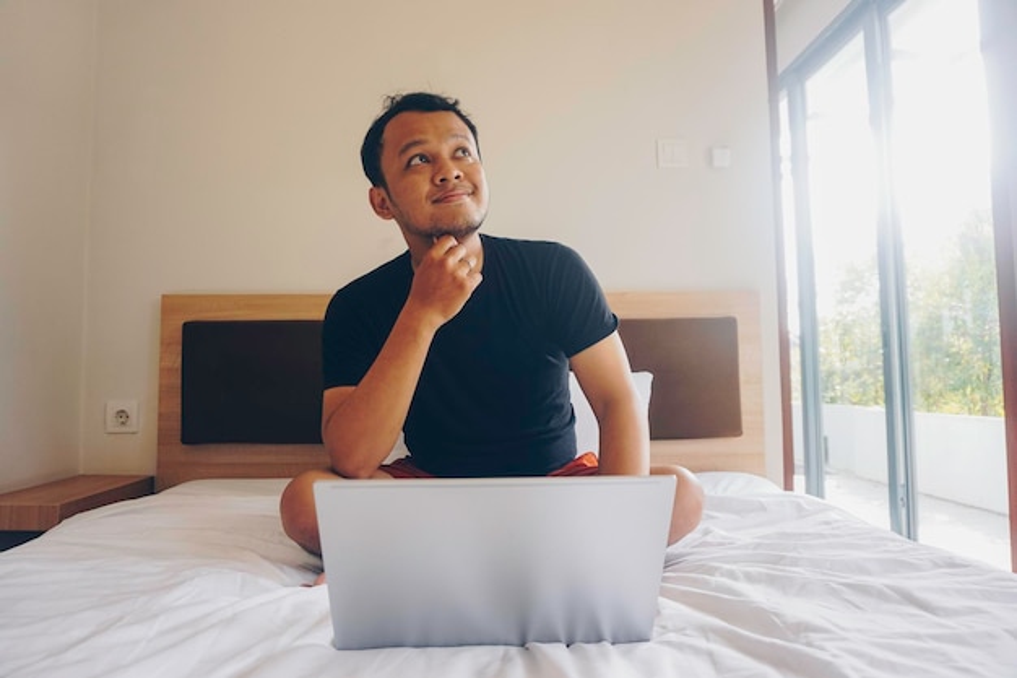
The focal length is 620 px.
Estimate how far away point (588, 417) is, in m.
1.658
